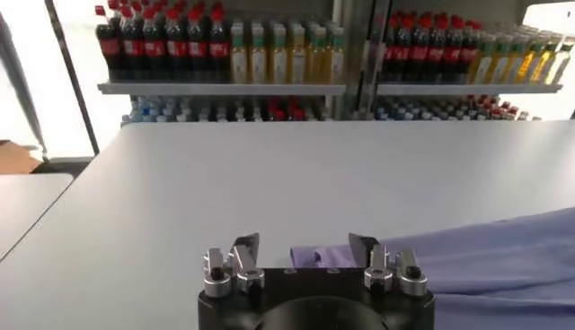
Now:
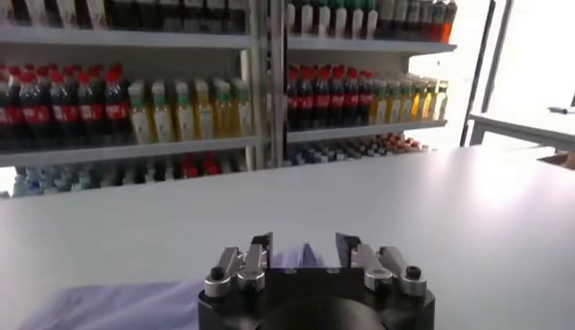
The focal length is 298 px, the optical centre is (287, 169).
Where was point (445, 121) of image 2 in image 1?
[558, 86]
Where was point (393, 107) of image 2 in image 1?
[499, 65]
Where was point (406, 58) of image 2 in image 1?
[524, 7]
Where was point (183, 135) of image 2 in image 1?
[275, 78]
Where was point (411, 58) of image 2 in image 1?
[529, 7]
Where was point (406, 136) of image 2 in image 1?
[502, 100]
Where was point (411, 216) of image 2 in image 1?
[523, 184]
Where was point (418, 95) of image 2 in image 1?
[532, 53]
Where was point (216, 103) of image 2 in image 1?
[309, 48]
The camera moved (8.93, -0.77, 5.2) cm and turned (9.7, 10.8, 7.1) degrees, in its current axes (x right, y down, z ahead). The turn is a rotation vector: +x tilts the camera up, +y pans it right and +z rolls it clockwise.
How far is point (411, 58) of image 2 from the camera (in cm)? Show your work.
Match in image 1: (529, 7)
Lens distortion: small
Without the rotation = (529, 7) rotated by (-9.7, -10.8, -7.1) degrees = (420, 61)
Disparity in x = 420 - 411 = 9 px, too small to triangulate
Depth by eye ≈ 167.4 cm
